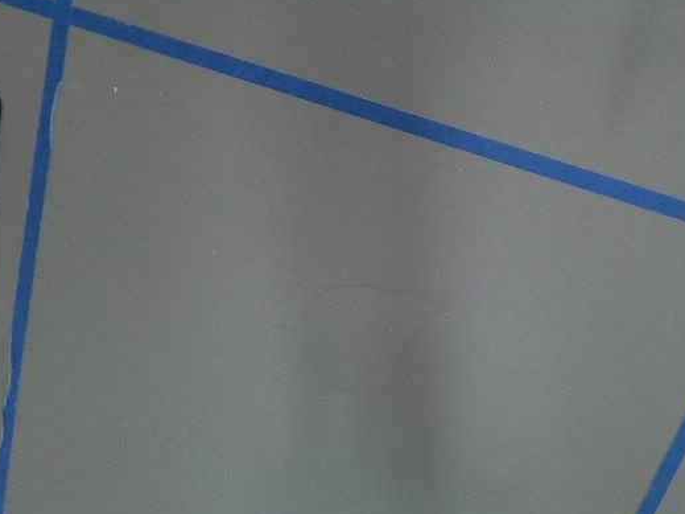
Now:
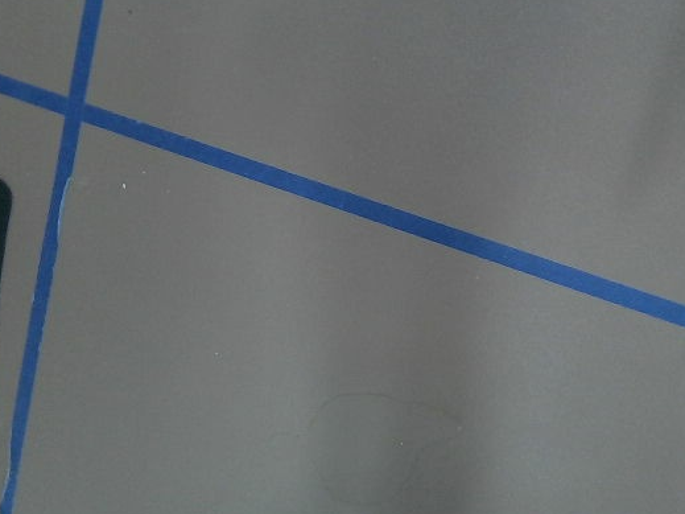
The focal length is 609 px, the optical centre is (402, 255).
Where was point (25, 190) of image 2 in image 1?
[15, 97]
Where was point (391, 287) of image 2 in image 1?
[379, 182]
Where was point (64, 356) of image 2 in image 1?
[61, 261]
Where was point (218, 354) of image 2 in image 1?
[214, 253]
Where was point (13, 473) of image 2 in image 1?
[15, 379]
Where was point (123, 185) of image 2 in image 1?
[114, 89]
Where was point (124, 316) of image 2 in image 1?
[120, 219]
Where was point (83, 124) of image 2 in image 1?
[72, 28]
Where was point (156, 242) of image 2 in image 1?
[149, 145]
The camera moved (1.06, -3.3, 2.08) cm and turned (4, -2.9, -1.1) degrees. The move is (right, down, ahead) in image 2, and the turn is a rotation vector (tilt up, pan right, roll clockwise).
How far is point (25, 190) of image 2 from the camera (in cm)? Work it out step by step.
Match in image 1: (15, 97)
Lens distortion: small
With the camera's turn undone = (15, 97) rotated by (-4, 2.9, 1.1) degrees = (65, 139)
Disparity in y = 139 - 190 = -51 px
Pixels from centre = 139 - 255 = -116 px
Depth = (focal length · move down - pixels from centre · move ahead) / disparity = (609 · (-3.3) - (-116) · 2.08) / (-51) = (-2009.7 - (-241.28)) / (-51) = -1768.42 / (-51) = 34.7 cm
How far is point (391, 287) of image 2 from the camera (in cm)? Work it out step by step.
Match in image 1: (379, 182)
Lens distortion: small
With the camera's turn undone = (379, 182) rotated by (-4, 2.9, 1.1) degrees = (411, 225)
Disparity in y = 225 - 287 = -62 px
Pixels from centre = 225 - 255 = -30 px
Depth = (focal length · move down - pixels from centre · move ahead) / disparity = (609 · (-3.3) - (-30) · 2.08) / (-62) = (-2009.7 - (-62.4)) / (-62) = -1947.3 / (-62) = 31.4 cm
